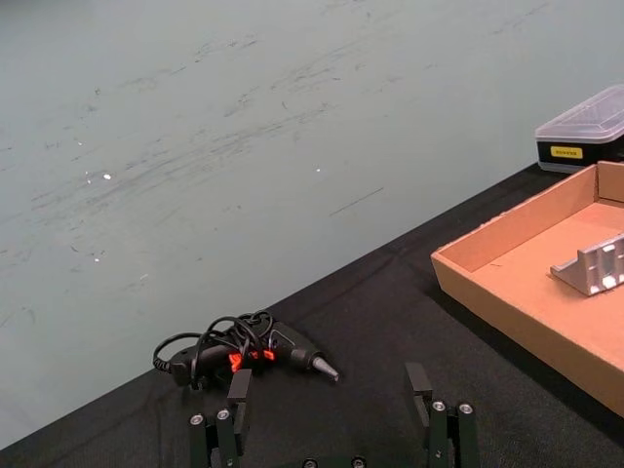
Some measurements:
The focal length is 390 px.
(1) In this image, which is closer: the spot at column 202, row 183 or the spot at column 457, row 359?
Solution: The spot at column 457, row 359.
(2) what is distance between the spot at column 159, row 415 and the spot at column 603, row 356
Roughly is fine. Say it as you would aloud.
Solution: Three hundred twenty-eight millimetres.
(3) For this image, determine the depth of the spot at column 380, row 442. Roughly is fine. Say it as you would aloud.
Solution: Two hundred thirty-nine millimetres.
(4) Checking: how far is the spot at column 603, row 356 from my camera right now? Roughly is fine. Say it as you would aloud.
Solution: One hundred ninety-four millimetres.
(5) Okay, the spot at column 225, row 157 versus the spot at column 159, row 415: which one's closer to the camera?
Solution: The spot at column 159, row 415.
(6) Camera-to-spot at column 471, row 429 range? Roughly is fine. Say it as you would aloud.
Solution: One hundred forty millimetres.
